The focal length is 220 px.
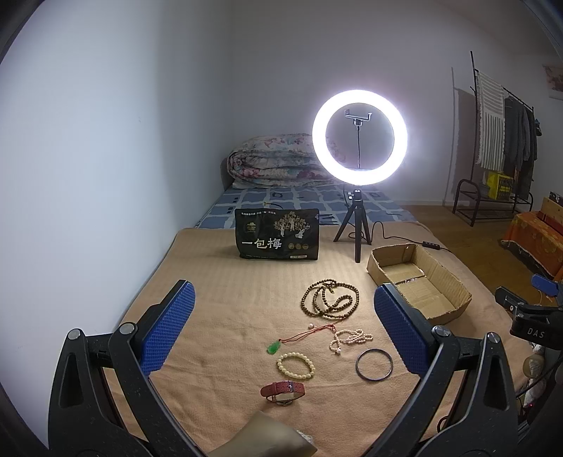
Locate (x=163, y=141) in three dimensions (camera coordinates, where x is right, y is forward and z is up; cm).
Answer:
(-39.2, 60.4, 26.5)

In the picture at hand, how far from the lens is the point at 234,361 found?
0.316m

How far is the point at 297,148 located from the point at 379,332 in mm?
1104

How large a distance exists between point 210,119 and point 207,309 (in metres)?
0.994

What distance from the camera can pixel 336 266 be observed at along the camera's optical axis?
22.50 inches

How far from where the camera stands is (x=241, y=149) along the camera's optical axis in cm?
123.2

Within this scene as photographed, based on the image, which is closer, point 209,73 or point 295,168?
point 209,73

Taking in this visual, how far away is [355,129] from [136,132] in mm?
591

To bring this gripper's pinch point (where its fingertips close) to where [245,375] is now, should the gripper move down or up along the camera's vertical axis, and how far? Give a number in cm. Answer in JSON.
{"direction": "down", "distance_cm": 22.2}

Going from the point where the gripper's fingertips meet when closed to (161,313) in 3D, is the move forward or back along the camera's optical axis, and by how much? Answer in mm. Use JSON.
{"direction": "back", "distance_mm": 53}

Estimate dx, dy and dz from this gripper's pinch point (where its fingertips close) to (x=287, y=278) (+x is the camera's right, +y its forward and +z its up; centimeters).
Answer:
(1.3, 40.4, -10.8)

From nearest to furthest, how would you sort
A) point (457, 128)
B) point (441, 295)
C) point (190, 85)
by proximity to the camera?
1. point (441, 295)
2. point (190, 85)
3. point (457, 128)

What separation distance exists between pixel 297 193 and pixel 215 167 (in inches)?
19.41

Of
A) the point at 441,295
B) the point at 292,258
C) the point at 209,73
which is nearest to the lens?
the point at 441,295

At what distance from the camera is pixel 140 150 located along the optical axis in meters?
0.483

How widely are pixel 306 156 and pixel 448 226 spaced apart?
1.354 meters

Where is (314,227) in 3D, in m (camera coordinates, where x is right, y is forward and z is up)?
(0.087, 0.581, -0.017)

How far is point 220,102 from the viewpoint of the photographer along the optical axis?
3.864 ft

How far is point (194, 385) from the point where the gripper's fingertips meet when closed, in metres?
0.308

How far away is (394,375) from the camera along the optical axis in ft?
0.854

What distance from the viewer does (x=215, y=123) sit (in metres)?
1.114

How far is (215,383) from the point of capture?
27.2 centimetres

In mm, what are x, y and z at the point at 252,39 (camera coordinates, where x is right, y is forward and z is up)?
(-234, 1250, 1447)

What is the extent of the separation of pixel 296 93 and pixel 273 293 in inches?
60.20

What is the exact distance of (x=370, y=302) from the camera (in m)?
0.435

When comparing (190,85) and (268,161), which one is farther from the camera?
(268,161)
